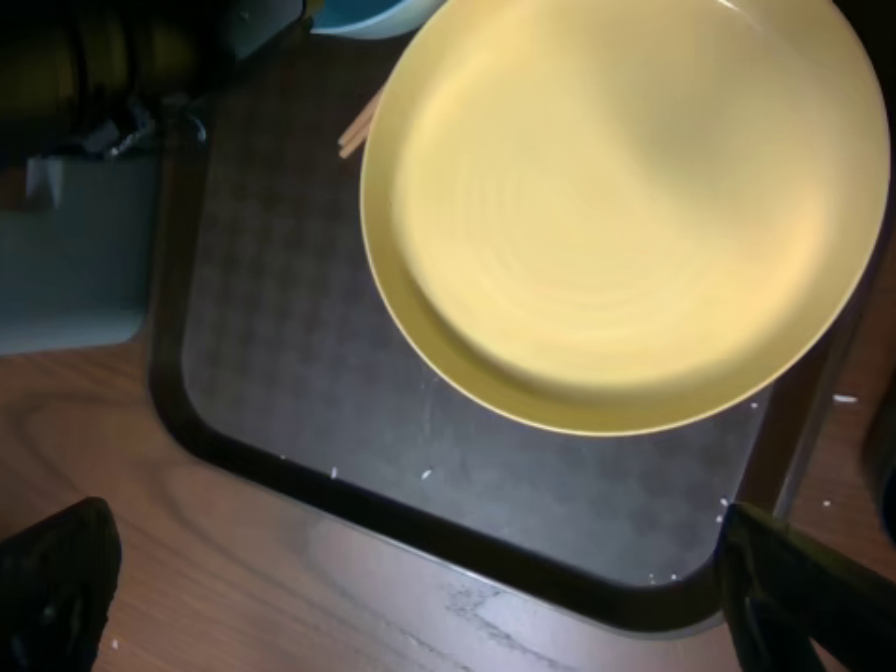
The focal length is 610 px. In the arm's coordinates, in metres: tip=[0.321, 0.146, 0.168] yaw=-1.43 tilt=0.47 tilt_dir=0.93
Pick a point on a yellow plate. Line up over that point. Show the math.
Yellow plate: pixel (624, 183)
Spot straight below the gripper: (549, 378)
Error right in the image ≈ 0.026 m
Error up in the image ≈ 0.079 m
Image right, in the arm's axes = (cos(yaw), sin(yaw)) = (cos(-1.43), sin(-1.43)) = (0.140, -0.990)
Image up, in the arm's axes = (-sin(yaw), cos(yaw)) = (0.990, 0.140)
Move = error right * image right + error up * image up = 0.026 * (0.140, -0.990) + 0.079 * (0.990, 0.140) = (0.082, -0.015) m
New position = tip + move = (0.321, 0.146) + (0.082, -0.015) = (0.403, 0.131) m
Distance to move = sqrt(0.082^2 + (-0.015)^2) = 0.083 m
Lined up already (within 0.02 m)? 0.083 >= 0.02, so no
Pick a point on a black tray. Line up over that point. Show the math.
Black tray: pixel (299, 398)
Spot straight below the gripper: (549, 378)
Error right in the image ≈ -0.123 m
Error up in the image ≈ -0.020 m
Image right, in the arm's axes = (cos(yaw), sin(yaw)) = (cos(-1.43), sin(-1.43)) = (0.140, -0.990)
Image up, in the arm's axes = (-sin(yaw), cos(yaw)) = (0.990, 0.140)
Move = error right * image right + error up * image up = -0.123 * (0.140, -0.990) + (-0.020) * (0.990, 0.140) = (-0.037, 0.119) m
New position = tip + move = (0.321, 0.146) + (-0.037, 0.119) = (0.284, 0.265) m
Distance to move = sqrt((-0.037)^2 + 0.119^2) = 0.125 m
Lined up already (within 0.02 m)? 0.125 >= 0.02, so no
